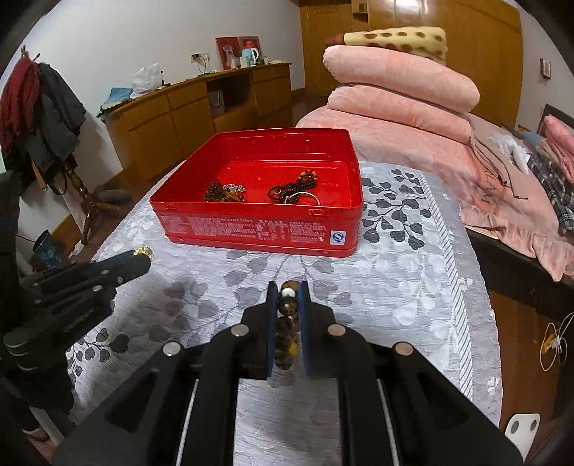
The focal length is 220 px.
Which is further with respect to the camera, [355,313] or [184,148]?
[184,148]

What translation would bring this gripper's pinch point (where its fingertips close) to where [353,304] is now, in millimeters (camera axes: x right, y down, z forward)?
(60, 28, 63)

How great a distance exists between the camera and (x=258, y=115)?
2.081m

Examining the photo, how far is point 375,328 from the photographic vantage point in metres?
0.173

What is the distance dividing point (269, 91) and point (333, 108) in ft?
5.502

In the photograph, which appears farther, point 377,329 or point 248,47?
point 248,47

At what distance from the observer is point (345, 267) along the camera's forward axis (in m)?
0.224

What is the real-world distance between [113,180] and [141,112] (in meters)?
0.682

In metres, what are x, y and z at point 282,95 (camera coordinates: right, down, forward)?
(-0.071, -1.676, 2.271)

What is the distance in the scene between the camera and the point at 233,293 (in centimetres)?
21.2

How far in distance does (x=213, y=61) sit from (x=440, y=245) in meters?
2.589

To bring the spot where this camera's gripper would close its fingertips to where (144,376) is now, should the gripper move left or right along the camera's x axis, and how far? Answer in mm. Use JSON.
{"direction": "left", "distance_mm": 45}

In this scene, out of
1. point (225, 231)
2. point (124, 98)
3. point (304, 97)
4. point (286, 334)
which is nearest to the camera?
point (286, 334)

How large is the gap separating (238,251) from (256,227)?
0.048m

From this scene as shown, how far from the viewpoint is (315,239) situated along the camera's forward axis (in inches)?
8.68

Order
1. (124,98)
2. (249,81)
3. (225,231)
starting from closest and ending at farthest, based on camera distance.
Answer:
1. (225,231)
2. (124,98)
3. (249,81)

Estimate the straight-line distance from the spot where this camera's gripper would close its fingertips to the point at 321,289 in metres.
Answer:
0.087

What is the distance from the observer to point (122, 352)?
0.518 feet

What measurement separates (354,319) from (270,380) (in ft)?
0.297

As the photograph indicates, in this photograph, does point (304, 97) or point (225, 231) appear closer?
point (225, 231)

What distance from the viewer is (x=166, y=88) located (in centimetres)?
113.1

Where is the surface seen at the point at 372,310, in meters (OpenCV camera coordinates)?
(0.078, 0.070, 0.186)

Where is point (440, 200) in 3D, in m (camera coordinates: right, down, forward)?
(0.244, -0.055, 0.290)

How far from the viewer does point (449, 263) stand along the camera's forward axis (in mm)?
210

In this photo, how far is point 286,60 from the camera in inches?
103.73

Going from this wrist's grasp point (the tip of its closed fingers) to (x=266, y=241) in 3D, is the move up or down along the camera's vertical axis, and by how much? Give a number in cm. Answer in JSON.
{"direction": "up", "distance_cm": 3.0}
